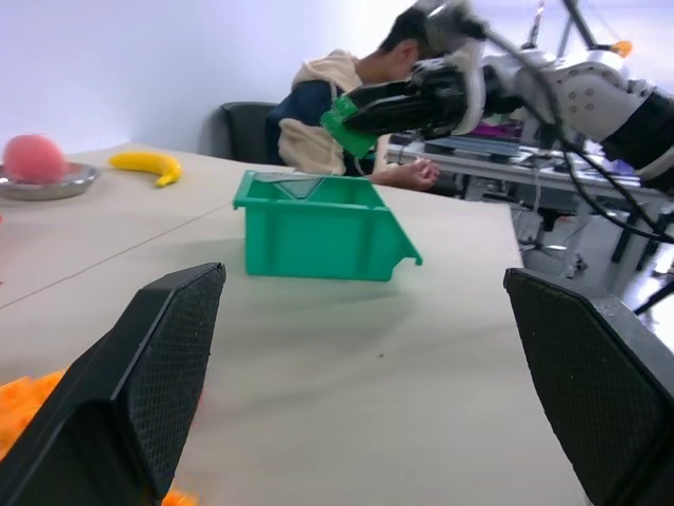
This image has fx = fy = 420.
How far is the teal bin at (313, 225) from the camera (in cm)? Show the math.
True size ~ 13.8 cm
Endpoints: (245, 222), (402, 230)
Size in the image = sqrt((402 - 245)**2 + (230 - 222)**2) = 157 px
Depth = focal length * true size / size in the image = 420 * 13.8 / 157 = 36.9 cm
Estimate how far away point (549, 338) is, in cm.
8.1
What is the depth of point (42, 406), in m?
0.056
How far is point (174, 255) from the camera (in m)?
0.429
